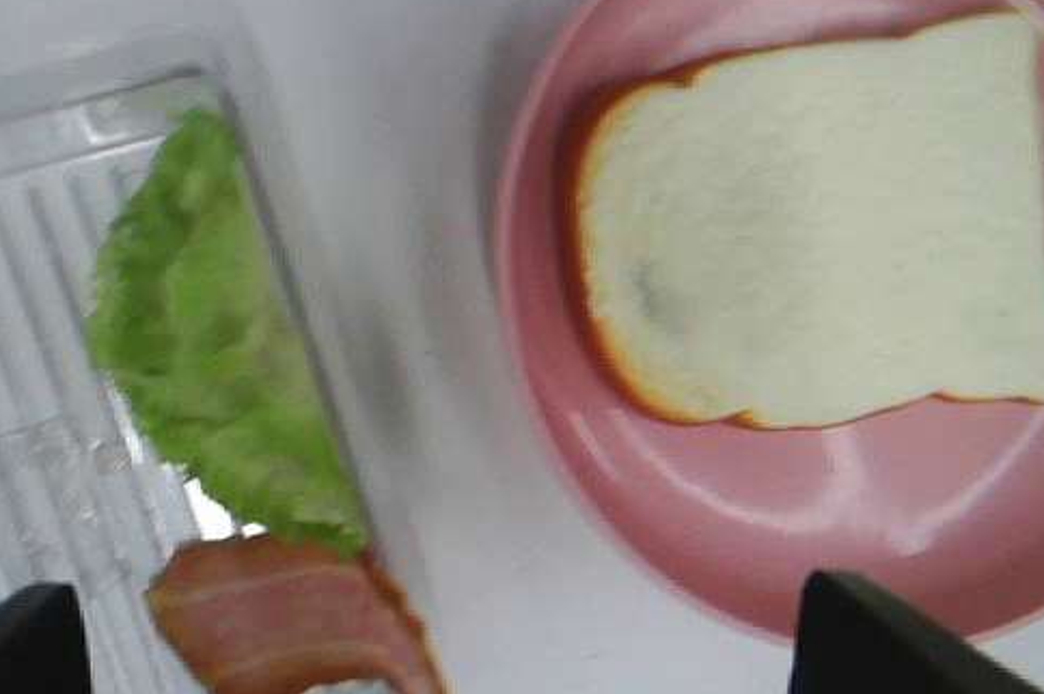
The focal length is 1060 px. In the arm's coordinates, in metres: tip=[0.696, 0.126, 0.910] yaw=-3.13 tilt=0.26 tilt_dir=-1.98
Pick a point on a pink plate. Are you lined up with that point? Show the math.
Pink plate: at (982, 507)
Going straight down, the gripper lands at: (356, 400)
Gap right in the image ≈ 0.184 m
Gap up in the image ≈ -0.029 m
Image right, in the arm's axes = (cos(yaw), sin(yaw)) = (cos(-3.13), sin(-3.13)) = (-1.000, -0.012)
Image up, in the arm's axes = (-sin(yaw), cos(yaw)) = (0.012, -1.000)
Move = gap right × image right + gap up × image up = 0.184 × (-1.000, -0.012) + (-0.029) × (0.012, -1.000) = (-0.184, 0.027) m
Target = tip + move = (0.696, 0.126) + (-0.184, 0.027) = (0.512, 0.153) m
Length of the move = √((-0.184)² + 0.027²) = 0.186 m
Lined up (within 0.02 m)? 0.186 ≥ 0.02, so no
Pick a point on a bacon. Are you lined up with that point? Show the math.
Bacon: at (266, 615)
Going straight down, the gripper lands at: (356, 400)
Gap right in the image ≈ -0.025 m
Gap up in the image ≈ -0.059 m
Image right, in the arm's axes = (cos(yaw), sin(yaw)) = (cos(-3.13), sin(-3.13)) = (-1.000, -0.012)
Image up, in the arm's axes = (-sin(yaw), cos(yaw)) = (0.012, -1.000)
Move = gap right × image right + gap up × image up = -0.025 × (-1.000, -0.012) + (-0.059) × (0.012, -1.000) = (0.024, 0.059) m
Target = tip + move = (0.696, 0.126) + (0.024, 0.059) = (0.720, 0.185) m
Length of the move = √(0.024² + 0.059²) = 0.064 m
Lined up (within 0.02 m)? 0.064 ≥ 0.02, so no
